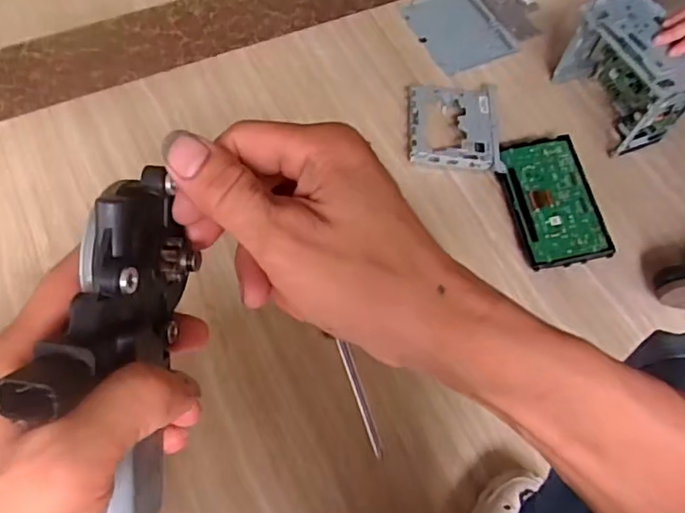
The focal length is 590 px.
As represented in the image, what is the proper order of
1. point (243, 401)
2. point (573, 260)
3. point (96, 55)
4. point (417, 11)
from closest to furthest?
point (243, 401) → point (573, 260) → point (96, 55) → point (417, 11)

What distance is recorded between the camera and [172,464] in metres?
0.68

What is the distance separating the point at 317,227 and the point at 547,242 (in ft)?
2.33

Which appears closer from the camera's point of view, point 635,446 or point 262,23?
point 635,446

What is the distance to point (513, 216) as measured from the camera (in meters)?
0.87

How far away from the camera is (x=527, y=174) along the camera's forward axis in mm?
890

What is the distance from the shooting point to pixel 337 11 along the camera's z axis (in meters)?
1.03

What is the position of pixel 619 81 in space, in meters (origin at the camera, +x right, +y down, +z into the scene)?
(0.442, -0.281, 0.962)

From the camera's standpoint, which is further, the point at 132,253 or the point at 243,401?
the point at 243,401

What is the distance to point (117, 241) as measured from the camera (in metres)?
0.22

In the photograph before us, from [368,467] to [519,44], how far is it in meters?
0.75

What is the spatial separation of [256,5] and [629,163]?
681mm

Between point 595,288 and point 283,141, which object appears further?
point 595,288

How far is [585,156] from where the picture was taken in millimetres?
969

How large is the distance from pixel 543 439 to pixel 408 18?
3.056 feet

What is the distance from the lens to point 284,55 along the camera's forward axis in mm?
962

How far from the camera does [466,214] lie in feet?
2.90

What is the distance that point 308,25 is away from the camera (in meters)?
1.00

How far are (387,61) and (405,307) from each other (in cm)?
83.9

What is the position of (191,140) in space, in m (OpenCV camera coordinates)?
(-0.060, -0.046, 0.229)

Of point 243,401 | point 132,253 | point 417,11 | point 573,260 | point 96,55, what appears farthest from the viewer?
point 417,11

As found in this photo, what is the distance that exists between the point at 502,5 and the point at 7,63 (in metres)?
0.85

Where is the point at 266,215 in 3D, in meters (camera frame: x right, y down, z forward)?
(-0.028, -0.015, 0.216)
